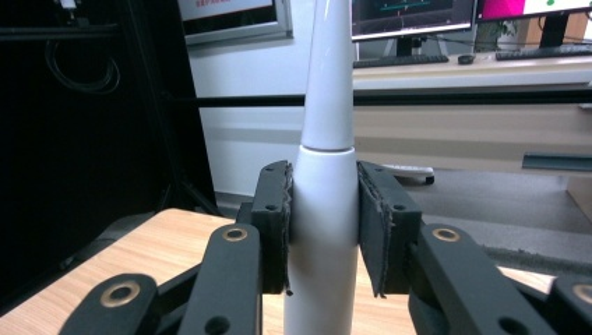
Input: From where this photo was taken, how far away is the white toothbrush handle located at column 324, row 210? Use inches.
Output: 3.6 in
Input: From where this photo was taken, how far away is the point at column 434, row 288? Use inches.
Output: 2.4 in
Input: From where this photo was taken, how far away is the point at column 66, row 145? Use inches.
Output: 46.7 in
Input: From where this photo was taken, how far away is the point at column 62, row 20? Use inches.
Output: 42.8 in
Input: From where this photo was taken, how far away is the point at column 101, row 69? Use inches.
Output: 49.8 in
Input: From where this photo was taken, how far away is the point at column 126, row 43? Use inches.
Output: 50.8 in
